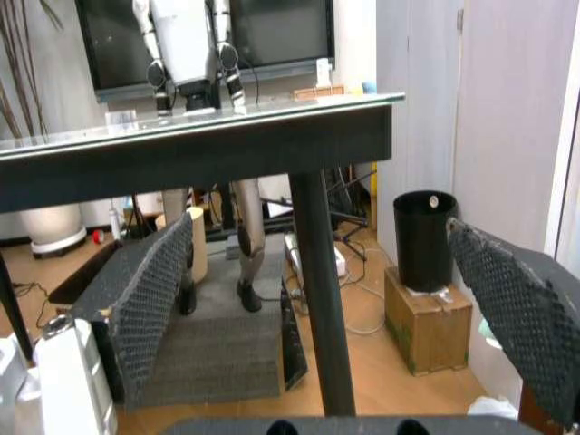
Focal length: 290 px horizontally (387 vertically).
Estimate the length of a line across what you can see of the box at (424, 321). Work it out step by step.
Actual size ~ 31.8 cm
Opposite edges: (386, 321), (470, 321)
Apparent size = 470 - 386 = 84 px
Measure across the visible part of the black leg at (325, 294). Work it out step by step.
Actual size ~ 4.4 cm
Opposite edges: (306, 297), (339, 292)
Apparent size = sqrt((339 - 306)**2 + (297 - 292)**2) = 33 px
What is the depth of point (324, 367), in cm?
40.1
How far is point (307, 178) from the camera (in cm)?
34.2
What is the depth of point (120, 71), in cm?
228.7
